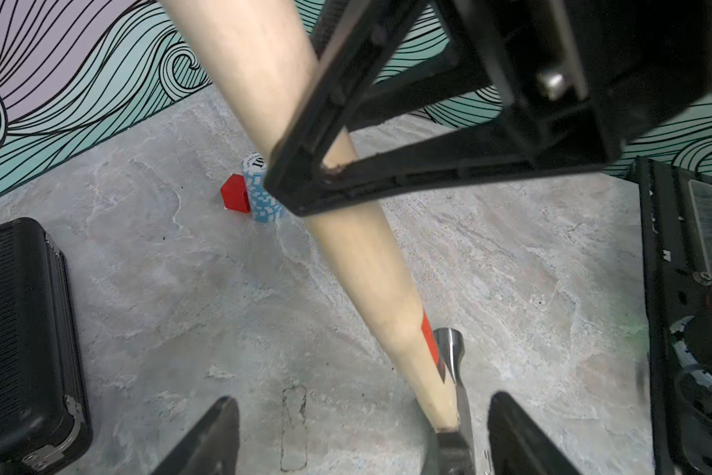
From the hand's current position, the red block is to the left.
The forward offset of the red block from the gripper's fingertips along the approach axis is 12 inches.
